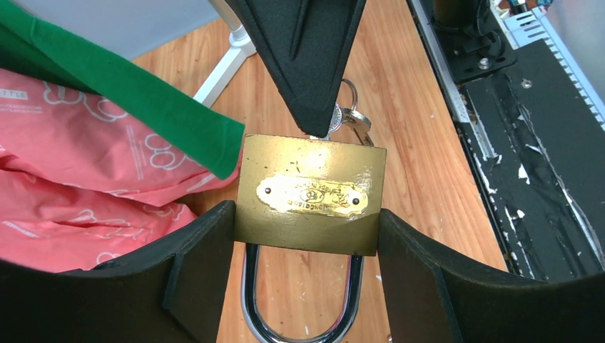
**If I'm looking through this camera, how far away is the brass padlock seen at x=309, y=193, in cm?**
13.7 centimetres

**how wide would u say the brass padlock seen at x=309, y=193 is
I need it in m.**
0.065 metres

